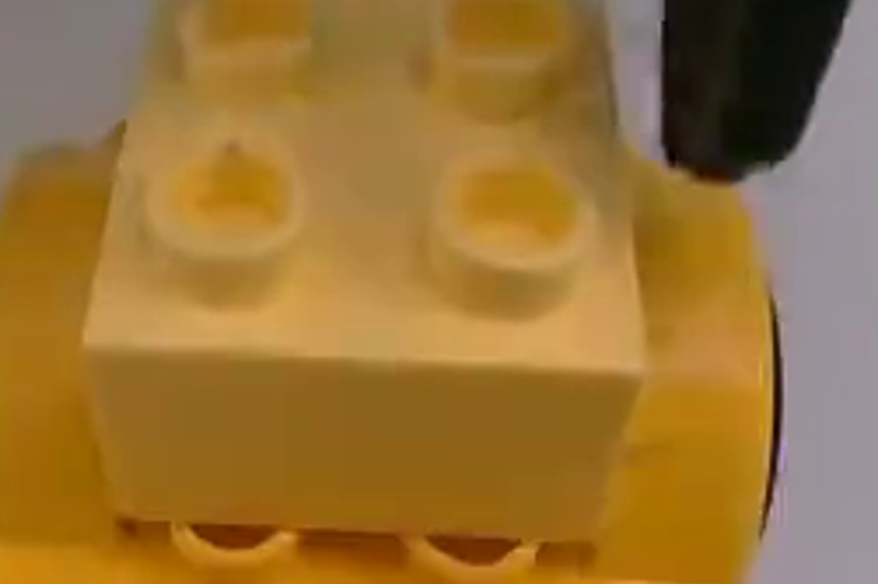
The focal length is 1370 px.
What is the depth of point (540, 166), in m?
0.082
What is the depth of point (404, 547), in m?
0.091
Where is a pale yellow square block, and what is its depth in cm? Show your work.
Position in the image: (365, 435)
Endpoints: (98, 248), (633, 263)
Apparent span = √((633 - 98)² + (263 - 248)²) = 535 px
Actual span ≈ 3.2 cm
Depth = focal length × actual span / apparent span = 1370 × 3.2 / 535 = 8.2 cm
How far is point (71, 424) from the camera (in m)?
0.090
